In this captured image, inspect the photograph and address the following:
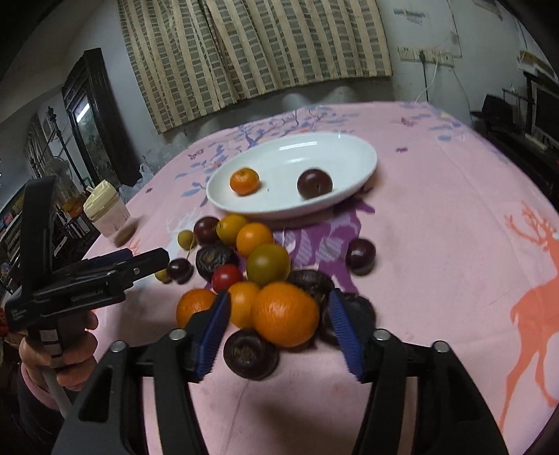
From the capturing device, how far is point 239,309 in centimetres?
15.1

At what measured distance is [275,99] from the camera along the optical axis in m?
0.992

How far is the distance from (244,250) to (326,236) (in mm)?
84

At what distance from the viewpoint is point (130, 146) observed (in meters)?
1.279

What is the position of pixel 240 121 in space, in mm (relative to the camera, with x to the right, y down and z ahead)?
(-234, -680, 1115)

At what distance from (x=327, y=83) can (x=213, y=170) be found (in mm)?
862

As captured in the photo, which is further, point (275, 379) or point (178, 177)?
point (178, 177)

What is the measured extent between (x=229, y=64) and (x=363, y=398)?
3.892 feet

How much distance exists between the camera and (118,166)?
121.9cm

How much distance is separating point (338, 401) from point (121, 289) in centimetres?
15.2

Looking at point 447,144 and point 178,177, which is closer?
point 447,144

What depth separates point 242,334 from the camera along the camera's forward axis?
0.442 ft

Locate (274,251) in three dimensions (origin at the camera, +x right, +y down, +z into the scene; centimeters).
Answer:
(-0.6, 1.1, 17.9)

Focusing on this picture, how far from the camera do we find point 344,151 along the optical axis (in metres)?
0.327

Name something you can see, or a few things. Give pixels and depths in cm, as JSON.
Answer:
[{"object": "white plate", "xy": [349, 154], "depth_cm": 31.5}, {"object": "mandarin", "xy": [244, 180], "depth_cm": 29.5}, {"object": "lidded cup", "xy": [106, 211], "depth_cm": 30.0}, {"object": "dark plum", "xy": [314, 183], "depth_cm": 22.9}, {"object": "large orange", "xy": [285, 313], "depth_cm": 12.2}]

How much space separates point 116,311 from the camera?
215 millimetres

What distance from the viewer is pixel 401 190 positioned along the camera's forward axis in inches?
9.14

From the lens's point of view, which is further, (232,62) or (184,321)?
(232,62)
